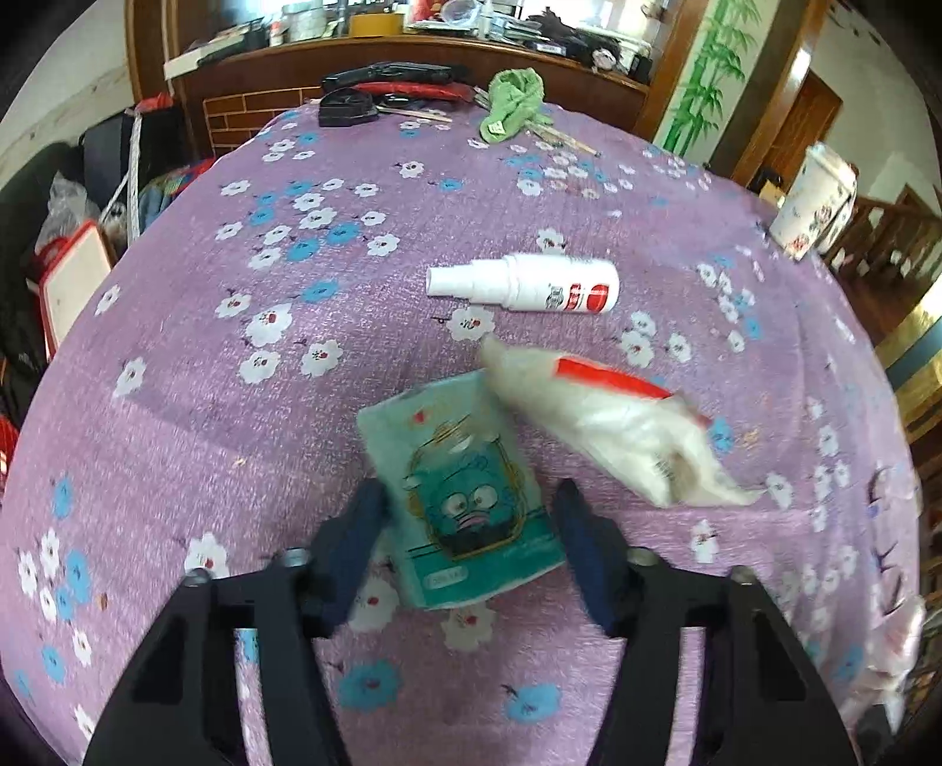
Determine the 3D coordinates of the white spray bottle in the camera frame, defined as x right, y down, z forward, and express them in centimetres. 2.7, -5.1, 16.7
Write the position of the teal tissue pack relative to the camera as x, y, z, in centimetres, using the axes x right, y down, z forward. -0.5, 3.5, 11.2
